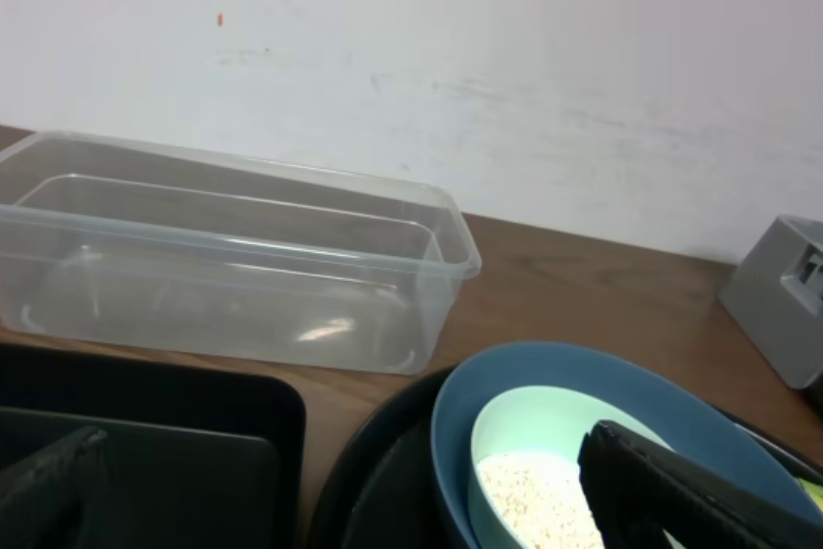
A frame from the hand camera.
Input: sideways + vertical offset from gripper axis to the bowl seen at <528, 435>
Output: Right: 10.5 centimeters / down: 14.0 centimeters.
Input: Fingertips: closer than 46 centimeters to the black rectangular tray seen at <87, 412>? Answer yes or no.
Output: Yes.
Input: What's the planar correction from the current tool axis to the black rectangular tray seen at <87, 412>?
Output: Left: 14.8 centimeters / down: 12.0 centimeters.
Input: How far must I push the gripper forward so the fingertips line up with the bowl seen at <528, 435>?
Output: 14.9 centimeters.
